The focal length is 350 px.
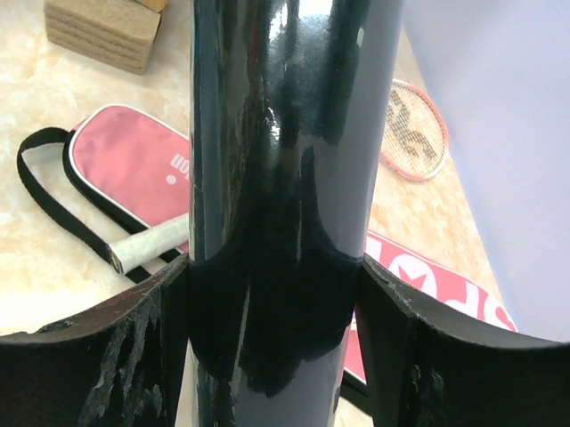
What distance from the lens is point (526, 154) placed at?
1.917ft

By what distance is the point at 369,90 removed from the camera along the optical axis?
9.7cm

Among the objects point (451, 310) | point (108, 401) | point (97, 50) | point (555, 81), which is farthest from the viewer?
point (555, 81)

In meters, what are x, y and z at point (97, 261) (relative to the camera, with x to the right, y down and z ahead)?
(-0.171, 0.042, 0.317)

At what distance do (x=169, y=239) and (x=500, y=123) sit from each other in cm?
60.3

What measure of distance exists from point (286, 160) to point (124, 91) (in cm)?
36.4

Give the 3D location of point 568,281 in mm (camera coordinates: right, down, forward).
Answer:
(446, 103, 542)

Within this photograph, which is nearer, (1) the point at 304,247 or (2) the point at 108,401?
(2) the point at 108,401

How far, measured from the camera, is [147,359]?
0.088 metres

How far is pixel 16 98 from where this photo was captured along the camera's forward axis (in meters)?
0.328

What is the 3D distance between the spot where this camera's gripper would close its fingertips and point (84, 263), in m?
0.241

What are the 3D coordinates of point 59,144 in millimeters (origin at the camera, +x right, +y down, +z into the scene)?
(-210, -67, 322)

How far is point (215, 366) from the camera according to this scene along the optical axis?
117 mm

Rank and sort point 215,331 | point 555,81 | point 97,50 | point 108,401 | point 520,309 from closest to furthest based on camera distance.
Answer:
1. point 108,401
2. point 215,331
3. point 97,50
4. point 555,81
5. point 520,309

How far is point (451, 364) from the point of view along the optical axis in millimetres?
63

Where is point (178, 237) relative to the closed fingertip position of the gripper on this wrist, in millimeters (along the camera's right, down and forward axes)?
(-97, 0, 182)

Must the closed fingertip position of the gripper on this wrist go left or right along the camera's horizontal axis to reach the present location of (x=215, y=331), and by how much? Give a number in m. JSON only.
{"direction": "left", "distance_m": 0.019}

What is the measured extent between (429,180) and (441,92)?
0.220m

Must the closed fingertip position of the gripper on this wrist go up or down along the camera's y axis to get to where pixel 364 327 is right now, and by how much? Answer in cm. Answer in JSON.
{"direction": "down", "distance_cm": 2.0}

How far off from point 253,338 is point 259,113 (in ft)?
0.222

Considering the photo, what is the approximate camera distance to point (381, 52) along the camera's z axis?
9.6 cm

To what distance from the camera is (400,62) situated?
2.322 ft

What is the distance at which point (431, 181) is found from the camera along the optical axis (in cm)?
62.3

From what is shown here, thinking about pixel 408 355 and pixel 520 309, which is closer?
pixel 408 355

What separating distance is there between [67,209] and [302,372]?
291 mm

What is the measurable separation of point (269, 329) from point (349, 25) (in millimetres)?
88
